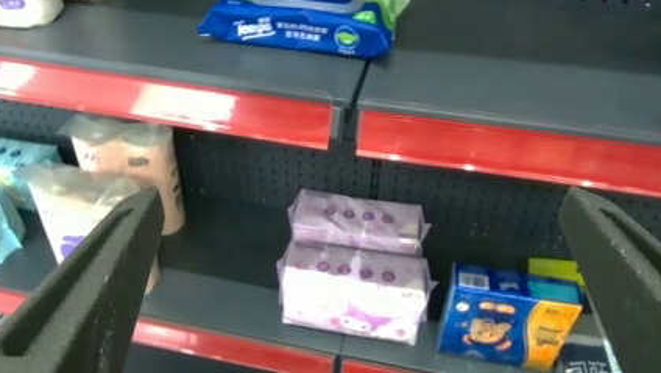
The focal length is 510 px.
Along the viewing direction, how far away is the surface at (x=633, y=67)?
51.9 cm
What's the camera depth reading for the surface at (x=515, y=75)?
49.4 cm
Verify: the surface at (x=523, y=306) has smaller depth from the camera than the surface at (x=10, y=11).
no
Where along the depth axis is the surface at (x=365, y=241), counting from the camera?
73.2 cm
